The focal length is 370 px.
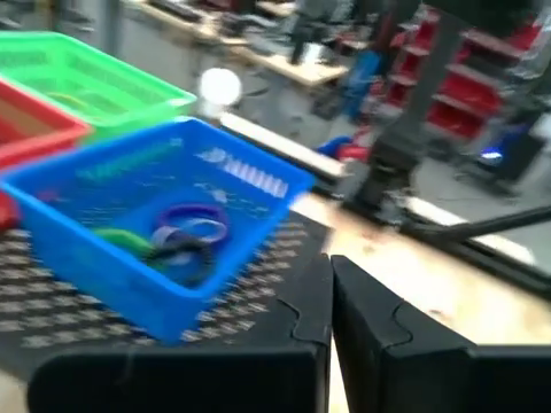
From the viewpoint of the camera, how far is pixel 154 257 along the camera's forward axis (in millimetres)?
228

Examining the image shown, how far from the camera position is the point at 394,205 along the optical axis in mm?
650

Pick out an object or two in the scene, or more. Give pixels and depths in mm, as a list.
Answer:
- blue basket (145, 230): 251 mm

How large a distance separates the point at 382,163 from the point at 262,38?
5.404ft

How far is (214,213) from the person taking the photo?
11.01 inches

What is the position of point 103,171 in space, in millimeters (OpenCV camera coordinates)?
(-103, -21, 229)

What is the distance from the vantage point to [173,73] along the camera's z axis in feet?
10.388

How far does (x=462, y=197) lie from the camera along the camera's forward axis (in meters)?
3.201

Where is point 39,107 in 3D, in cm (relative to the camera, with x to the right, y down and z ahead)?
(-15.0, -6.3, 24.4)

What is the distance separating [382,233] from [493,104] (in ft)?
12.100

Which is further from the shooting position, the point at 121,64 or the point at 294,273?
the point at 121,64

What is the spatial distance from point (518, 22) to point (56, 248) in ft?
0.993

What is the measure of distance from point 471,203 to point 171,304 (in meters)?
3.455

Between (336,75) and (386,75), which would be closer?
(336,75)

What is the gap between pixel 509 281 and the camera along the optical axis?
24.45 inches

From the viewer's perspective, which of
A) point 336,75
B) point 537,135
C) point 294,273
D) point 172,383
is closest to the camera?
point 172,383

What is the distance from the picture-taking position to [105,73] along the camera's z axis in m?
0.355

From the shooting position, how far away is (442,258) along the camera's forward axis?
2.041 feet
